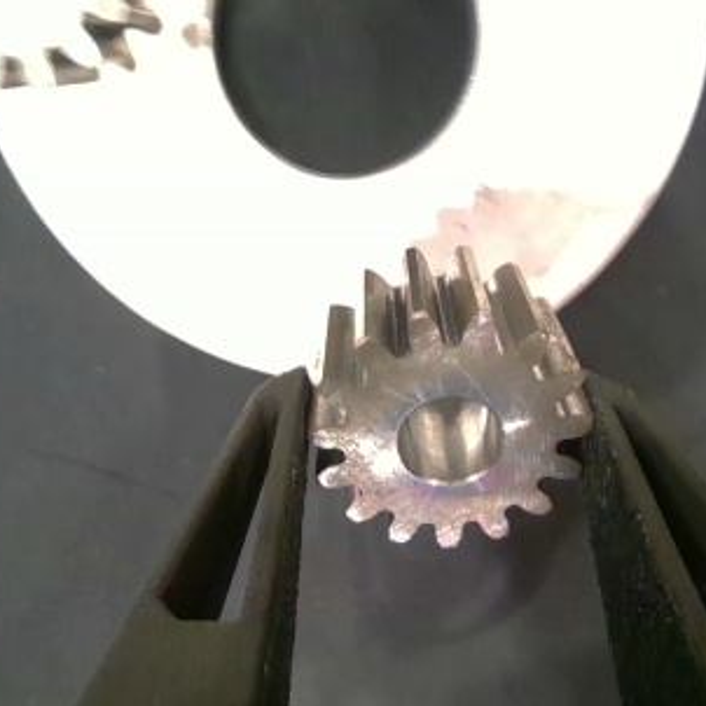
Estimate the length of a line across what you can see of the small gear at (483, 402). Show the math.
Real size ≈ 3.9 cm
Endpoints: (321, 377), (591, 420)
Size in pixels = √((591 − 321)² + (420 − 377)²) = 273 px
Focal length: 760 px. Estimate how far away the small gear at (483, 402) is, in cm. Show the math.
Depth = focal length × real size / size in pixels = 760 × 3.9 / 273 = 10.9 cm
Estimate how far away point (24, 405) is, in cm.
17.6
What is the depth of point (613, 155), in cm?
15.6
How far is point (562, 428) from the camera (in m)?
0.11
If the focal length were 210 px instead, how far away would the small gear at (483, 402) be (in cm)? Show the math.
Depth = focal length × real size / size in pixels = 210 × 3.9 / 273 = 3.0 cm
